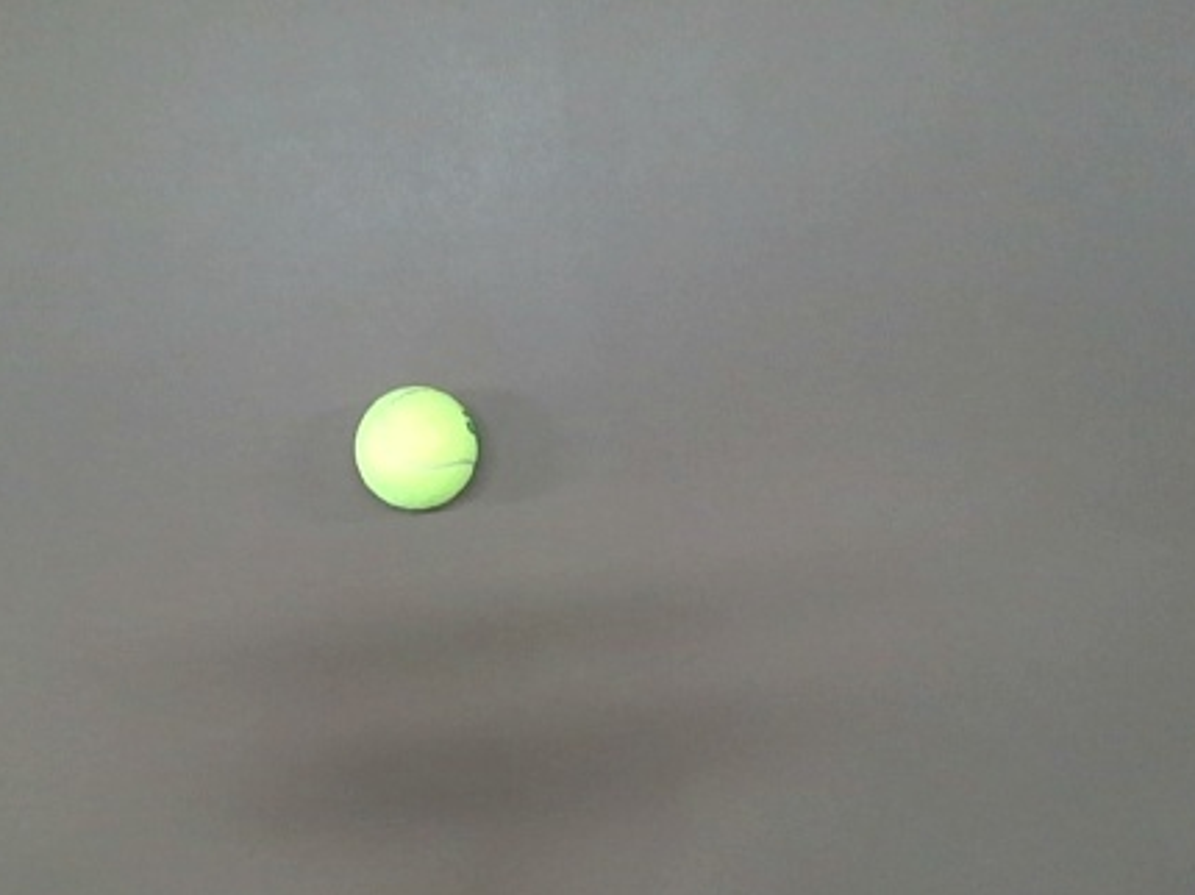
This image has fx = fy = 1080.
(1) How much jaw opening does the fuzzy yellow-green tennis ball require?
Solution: The breadth of the fuzzy yellow-green tennis ball is about 66 millimetres.
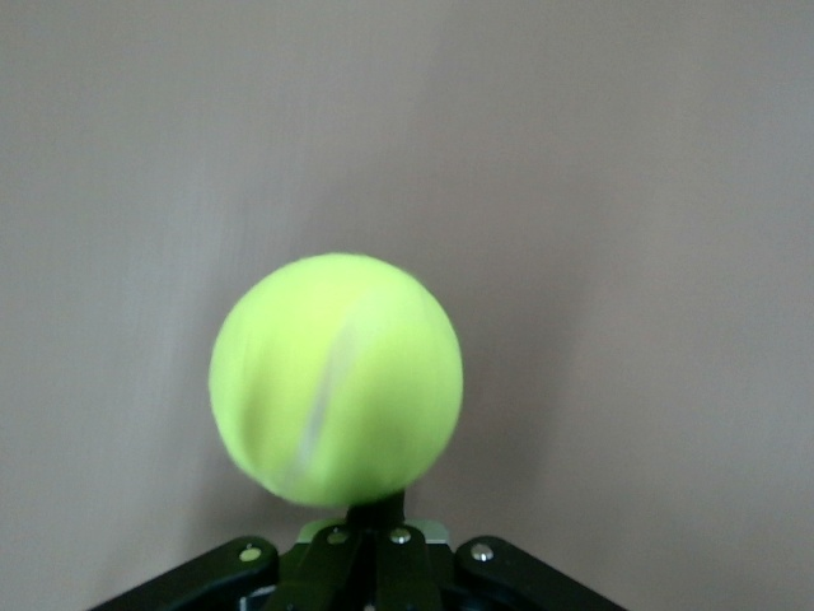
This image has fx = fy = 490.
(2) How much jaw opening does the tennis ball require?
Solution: The breadth of the tennis ball is about 67 millimetres.
